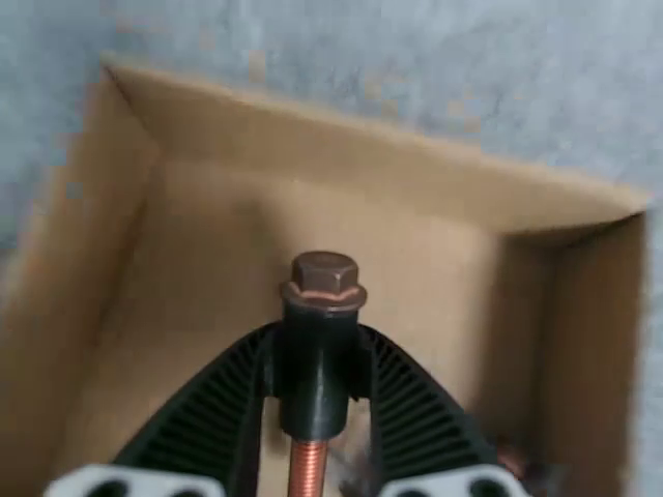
**Question:** what depth is pixel 46,104 at
Measure in cm.
**Answer:** 18 centimetres

**Question:** Which object, pixel 33,330 or pixel 429,317, has more distance to the camera?
**Answer:** Pixel 429,317

**Question:** Give me the range from the camera to pixel 426,332. Measure in cm.
**Answer:** 16 centimetres

**Question:** So how far away from us is pixel 462,325 in this picture (cm)?
**Answer:** 16 centimetres

**Question:** Camera-to-pixel 494,455 range (cm)?
**Answer:** 8 centimetres

**Question:** What depth does the camera see pixel 272,124 at (cm)?
**Answer:** 13 centimetres

**Question:** how far is it pixel 33,330 to pixel 426,332
Measure in cm.
**Answer:** 12 centimetres

**Question:** Find the real distance, not the image one, between pixel 429,317 and pixel 46,104. Measure in cm.
**Answer:** 16 centimetres

